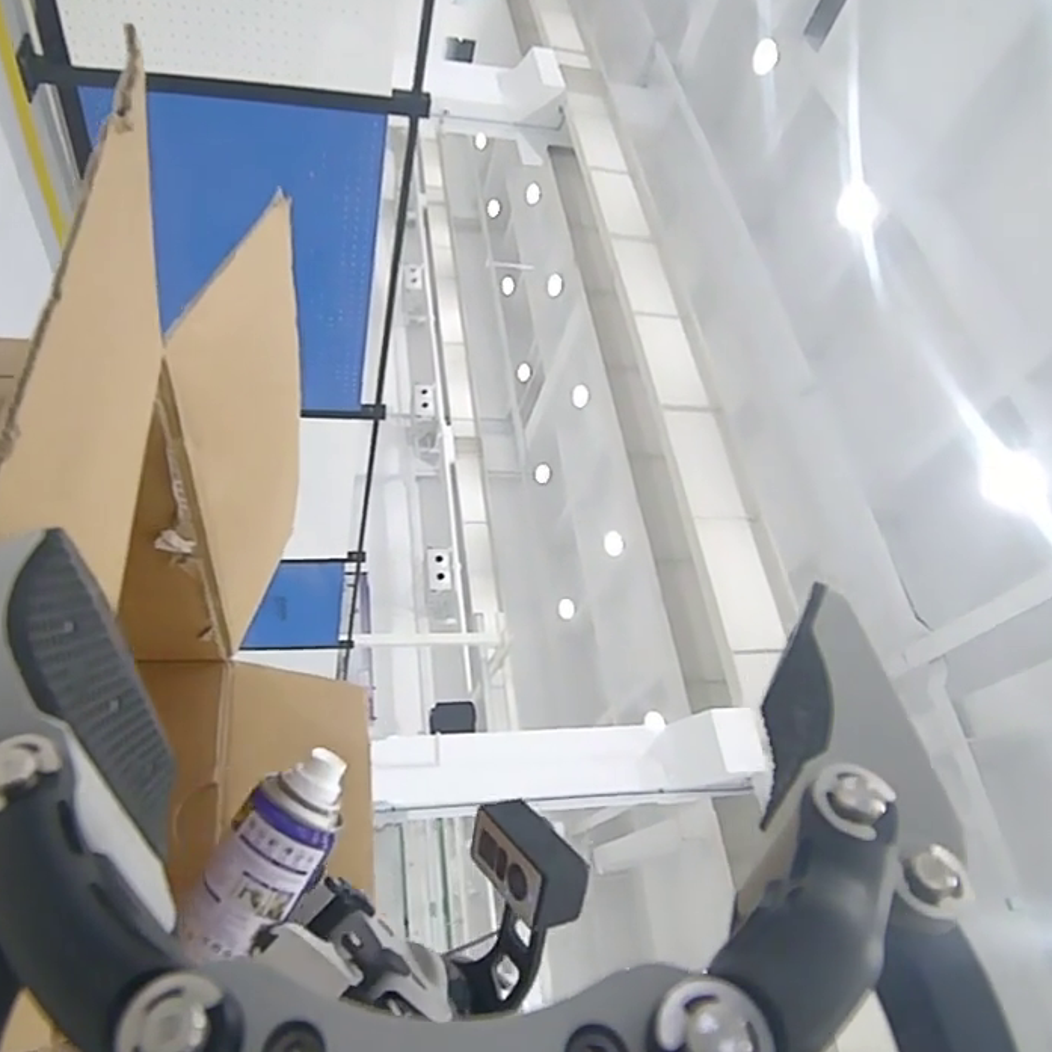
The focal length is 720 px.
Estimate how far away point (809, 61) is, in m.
4.863
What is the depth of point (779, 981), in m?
0.063
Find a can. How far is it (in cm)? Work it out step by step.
Pixel: (279, 841)
Endpoints: (229, 834), (308, 883)
Apparent span = √((308 − 229)² + (883 − 834)²) = 93 px
Actual span ≈ 4.1 cm
Depth = focal length × actual span / apparent span = 720 × 4.1 / 93 = 31.7 cm
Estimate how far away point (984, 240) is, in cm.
383.0
